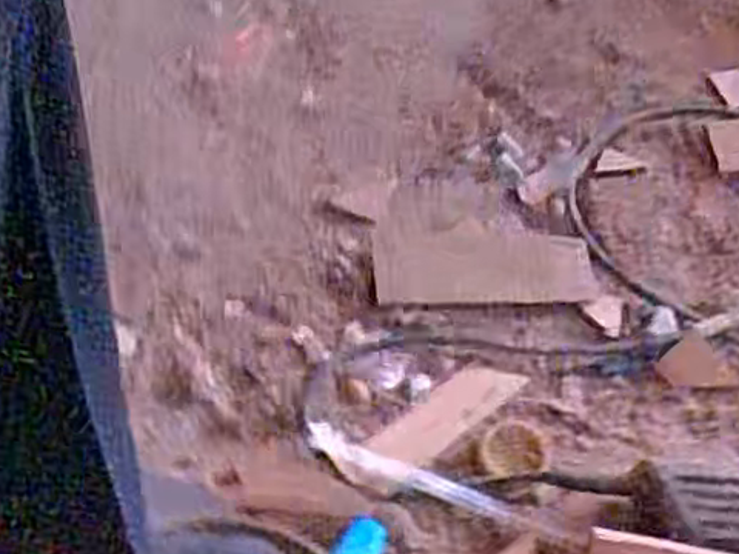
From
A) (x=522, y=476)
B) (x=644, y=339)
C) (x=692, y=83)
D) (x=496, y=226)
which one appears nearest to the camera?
(x=522, y=476)

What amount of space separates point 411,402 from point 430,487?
59 mm

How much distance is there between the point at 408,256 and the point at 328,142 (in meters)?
0.110

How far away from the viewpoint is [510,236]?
2.365 feet

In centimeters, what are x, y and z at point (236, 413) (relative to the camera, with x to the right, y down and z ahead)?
(-8.0, 8.2, 61.6)

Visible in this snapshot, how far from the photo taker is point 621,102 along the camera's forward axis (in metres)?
0.775

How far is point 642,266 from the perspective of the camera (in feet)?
2.310

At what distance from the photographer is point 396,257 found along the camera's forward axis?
69.3 cm

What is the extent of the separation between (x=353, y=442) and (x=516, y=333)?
0.132m

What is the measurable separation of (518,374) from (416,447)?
0.086 metres

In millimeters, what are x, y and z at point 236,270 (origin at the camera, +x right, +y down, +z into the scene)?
(-88, -4, 686)

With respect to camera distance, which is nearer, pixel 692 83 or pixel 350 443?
pixel 350 443

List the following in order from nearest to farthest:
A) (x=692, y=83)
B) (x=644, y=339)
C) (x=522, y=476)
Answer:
(x=522, y=476)
(x=644, y=339)
(x=692, y=83)

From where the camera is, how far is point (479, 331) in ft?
2.134

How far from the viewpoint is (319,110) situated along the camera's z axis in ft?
2.482

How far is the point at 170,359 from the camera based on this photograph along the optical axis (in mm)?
631

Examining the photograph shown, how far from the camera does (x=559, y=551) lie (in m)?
0.549

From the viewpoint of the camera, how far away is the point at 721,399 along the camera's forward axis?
2.075 ft

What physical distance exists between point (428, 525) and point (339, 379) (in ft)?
0.373

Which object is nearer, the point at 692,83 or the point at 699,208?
the point at 699,208

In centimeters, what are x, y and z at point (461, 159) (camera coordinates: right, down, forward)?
(6.7, -8.6, 74.9)

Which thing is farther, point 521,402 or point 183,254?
point 183,254

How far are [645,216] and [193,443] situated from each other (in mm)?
360
